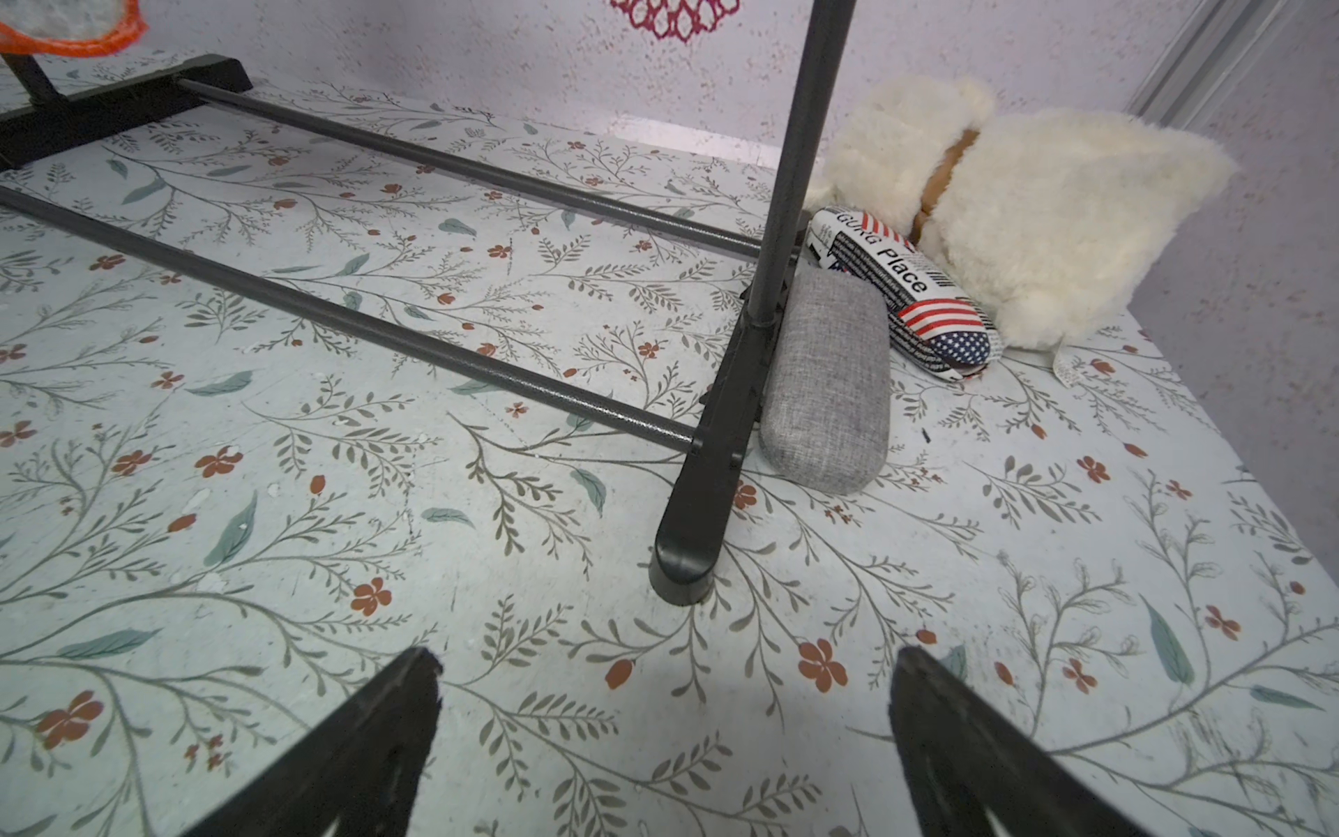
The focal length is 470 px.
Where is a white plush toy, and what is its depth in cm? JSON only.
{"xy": [1043, 204], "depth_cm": 28.0}
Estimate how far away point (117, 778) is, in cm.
14.6
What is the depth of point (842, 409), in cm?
22.7
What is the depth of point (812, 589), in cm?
20.7
